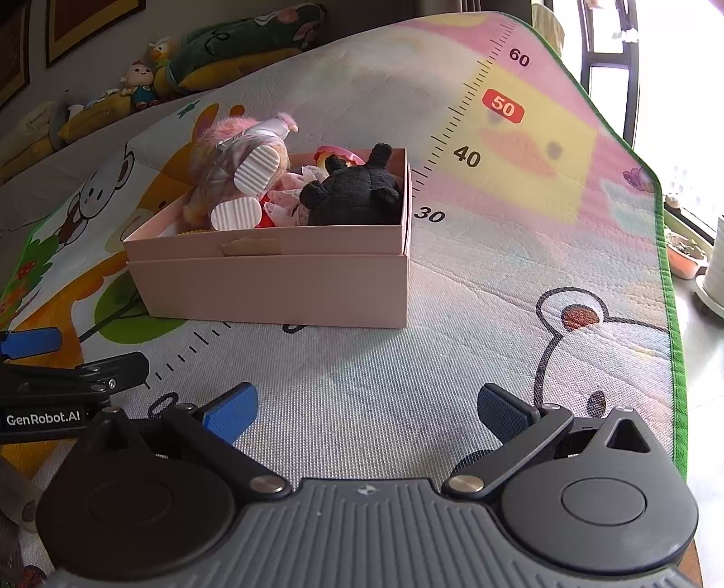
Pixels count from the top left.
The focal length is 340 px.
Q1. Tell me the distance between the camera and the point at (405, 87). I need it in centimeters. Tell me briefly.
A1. 35.5 cm.

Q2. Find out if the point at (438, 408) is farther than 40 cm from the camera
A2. no

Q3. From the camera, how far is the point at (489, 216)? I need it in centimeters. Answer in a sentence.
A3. I'd say 33.3 cm.

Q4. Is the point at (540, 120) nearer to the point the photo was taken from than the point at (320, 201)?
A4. no

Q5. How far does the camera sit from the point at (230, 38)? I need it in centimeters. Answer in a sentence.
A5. Its depth is about 72.5 cm.

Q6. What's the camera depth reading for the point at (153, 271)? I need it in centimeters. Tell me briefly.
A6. 20.1 cm from the camera.

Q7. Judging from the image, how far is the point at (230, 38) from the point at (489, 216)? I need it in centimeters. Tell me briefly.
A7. 98.1 cm

